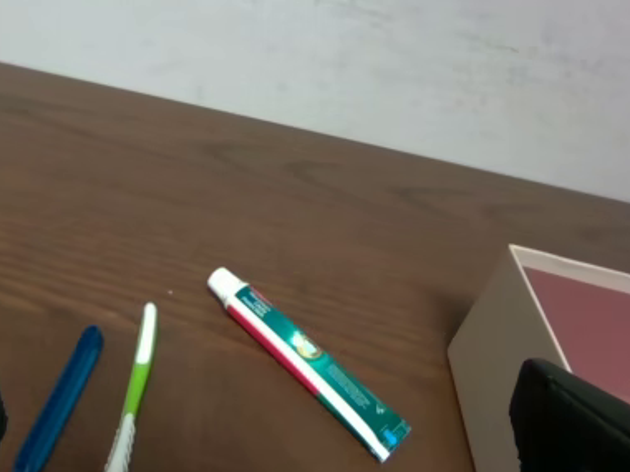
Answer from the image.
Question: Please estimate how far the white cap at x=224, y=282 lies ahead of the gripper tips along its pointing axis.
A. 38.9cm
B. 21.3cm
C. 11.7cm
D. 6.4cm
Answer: B. 21.3cm

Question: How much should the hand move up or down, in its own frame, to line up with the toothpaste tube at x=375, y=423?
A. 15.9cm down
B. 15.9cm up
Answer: A. 15.9cm down

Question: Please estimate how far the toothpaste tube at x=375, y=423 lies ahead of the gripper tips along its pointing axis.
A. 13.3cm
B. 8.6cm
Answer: A. 13.3cm

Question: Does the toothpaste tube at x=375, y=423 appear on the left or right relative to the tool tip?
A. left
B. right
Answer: B. right

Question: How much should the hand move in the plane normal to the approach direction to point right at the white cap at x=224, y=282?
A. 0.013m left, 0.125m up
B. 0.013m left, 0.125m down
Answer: B. 0.013m left, 0.125m down

